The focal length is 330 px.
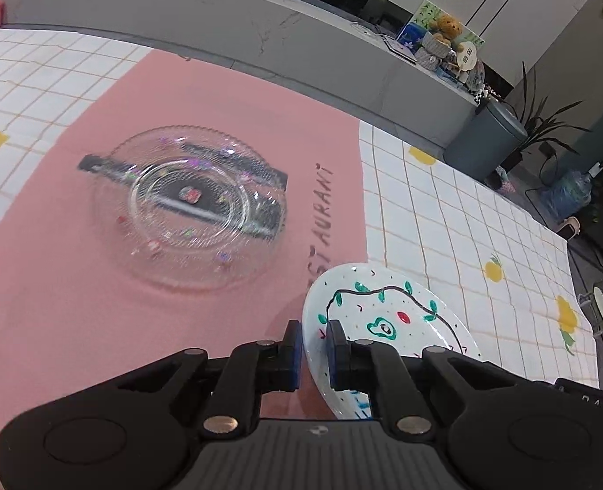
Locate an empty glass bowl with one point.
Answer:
[189,211]

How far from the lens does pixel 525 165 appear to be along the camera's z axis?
6.359 feet

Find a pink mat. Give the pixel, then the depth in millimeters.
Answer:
(74,291), 170 millimeters

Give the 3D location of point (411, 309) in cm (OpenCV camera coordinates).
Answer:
(7.2, 4.2, 20.4)

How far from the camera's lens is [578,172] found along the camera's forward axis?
176.3 centimetres

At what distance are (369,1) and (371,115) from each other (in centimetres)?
59.5

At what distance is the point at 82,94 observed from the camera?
0.856ft

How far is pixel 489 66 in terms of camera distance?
1.388 meters

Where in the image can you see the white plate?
(388, 309)

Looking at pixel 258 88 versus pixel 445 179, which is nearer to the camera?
pixel 258 88

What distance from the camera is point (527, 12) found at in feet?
3.528

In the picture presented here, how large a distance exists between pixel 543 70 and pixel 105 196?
211.3cm

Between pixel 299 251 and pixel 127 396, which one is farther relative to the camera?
pixel 299 251

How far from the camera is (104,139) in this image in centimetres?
24.2

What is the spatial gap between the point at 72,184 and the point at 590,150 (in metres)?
2.799

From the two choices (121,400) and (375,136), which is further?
(375,136)

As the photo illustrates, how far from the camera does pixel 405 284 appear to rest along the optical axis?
8.27 inches

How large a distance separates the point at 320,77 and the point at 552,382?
1381 millimetres

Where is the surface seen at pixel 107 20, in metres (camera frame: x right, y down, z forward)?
(-0.860, -0.976, 0.998)

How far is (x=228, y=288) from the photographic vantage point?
21.9 cm
